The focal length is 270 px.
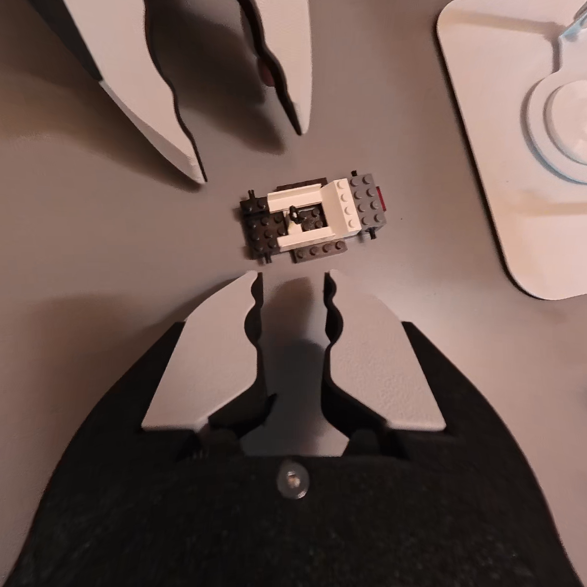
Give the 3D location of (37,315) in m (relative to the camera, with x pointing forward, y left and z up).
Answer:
(0.144, 0.137, -0.012)

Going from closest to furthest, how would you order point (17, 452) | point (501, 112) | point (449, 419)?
point (449, 419) < point (17, 452) < point (501, 112)

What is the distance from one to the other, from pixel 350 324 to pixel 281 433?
92 millimetres

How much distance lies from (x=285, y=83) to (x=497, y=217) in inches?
6.11

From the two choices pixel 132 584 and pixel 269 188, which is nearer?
pixel 132 584

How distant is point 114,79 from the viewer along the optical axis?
108mm

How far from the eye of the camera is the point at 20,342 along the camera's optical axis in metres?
0.142

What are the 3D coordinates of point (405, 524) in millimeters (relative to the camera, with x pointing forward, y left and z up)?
(44, -18, -38)

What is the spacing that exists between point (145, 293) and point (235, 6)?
20.1 cm

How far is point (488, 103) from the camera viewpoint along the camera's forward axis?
187mm

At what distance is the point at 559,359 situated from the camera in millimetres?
173

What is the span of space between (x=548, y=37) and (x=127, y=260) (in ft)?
1.101

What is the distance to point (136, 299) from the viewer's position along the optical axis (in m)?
0.151

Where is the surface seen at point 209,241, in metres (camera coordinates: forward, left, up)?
(0.159, 0.050, 0.031)

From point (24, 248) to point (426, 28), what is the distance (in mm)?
301

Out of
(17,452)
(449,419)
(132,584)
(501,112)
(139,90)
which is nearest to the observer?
(132,584)

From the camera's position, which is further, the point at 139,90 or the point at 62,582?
the point at 139,90

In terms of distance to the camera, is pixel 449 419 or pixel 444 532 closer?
pixel 444 532

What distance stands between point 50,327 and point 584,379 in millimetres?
320

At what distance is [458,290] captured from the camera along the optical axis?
0.172 m

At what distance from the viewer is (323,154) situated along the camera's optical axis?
0.570 feet

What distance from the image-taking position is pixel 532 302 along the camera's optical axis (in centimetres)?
17.6

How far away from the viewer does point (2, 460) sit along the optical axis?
5.28 inches
